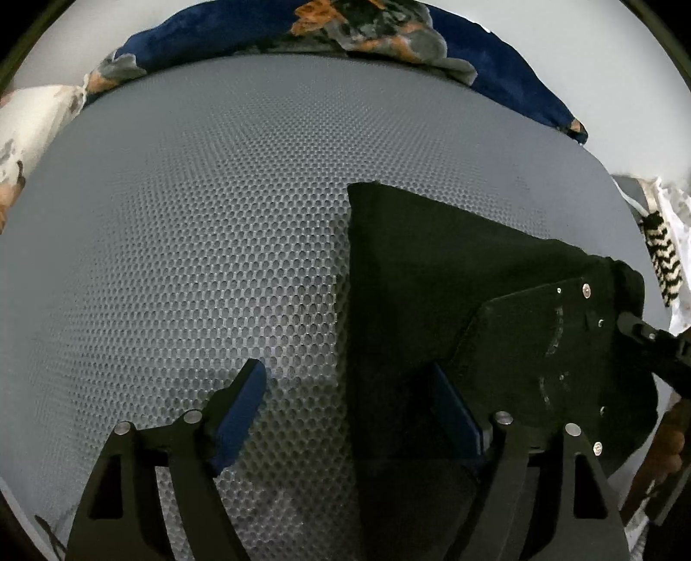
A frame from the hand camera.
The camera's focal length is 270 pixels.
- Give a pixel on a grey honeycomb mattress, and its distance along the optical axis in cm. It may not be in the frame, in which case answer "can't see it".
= <194, 215>, 13.2 centimetres
